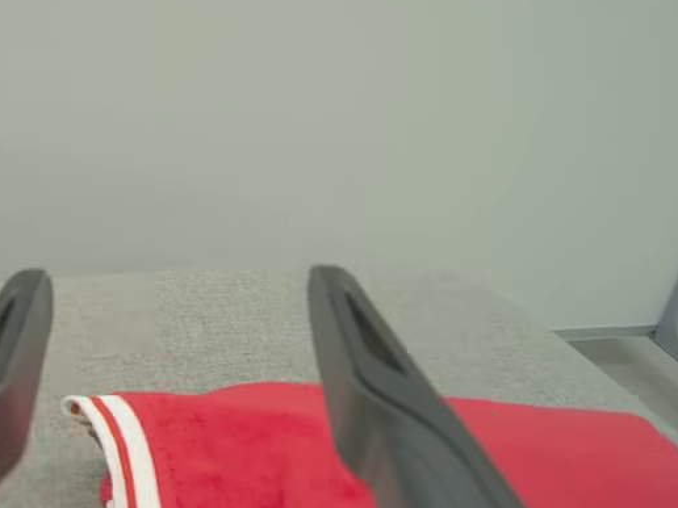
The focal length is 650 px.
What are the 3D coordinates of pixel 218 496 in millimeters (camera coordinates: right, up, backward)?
(-34, -70, -186)

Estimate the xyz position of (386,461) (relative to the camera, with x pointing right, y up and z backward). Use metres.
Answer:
(0.005, -0.025, -0.083)

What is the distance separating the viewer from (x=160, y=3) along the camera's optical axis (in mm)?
611

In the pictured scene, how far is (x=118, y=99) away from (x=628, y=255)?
2.424 ft

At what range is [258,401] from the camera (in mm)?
228

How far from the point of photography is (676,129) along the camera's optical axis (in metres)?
0.941

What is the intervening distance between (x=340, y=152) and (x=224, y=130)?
14.3 cm

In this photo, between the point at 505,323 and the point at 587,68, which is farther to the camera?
the point at 587,68

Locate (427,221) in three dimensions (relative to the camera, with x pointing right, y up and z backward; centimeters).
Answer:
(10.5, 4.1, -87.2)

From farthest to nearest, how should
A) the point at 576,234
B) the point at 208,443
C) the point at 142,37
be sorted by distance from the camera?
the point at 576,234, the point at 142,37, the point at 208,443

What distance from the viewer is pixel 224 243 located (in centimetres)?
77.5

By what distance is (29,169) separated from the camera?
2.084 feet

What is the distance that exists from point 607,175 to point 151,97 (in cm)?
59.6

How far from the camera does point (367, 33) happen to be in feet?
2.341

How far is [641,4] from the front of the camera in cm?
82.8

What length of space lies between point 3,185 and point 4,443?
0.641 metres

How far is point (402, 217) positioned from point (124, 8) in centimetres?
42.4

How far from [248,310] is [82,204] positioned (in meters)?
0.384

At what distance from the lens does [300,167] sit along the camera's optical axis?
76.3cm

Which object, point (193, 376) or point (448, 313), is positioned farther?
point (448, 313)

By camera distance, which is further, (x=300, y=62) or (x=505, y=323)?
(x=300, y=62)

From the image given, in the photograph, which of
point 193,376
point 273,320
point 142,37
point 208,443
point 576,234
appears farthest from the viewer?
point 576,234

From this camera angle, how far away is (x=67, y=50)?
23.40 inches
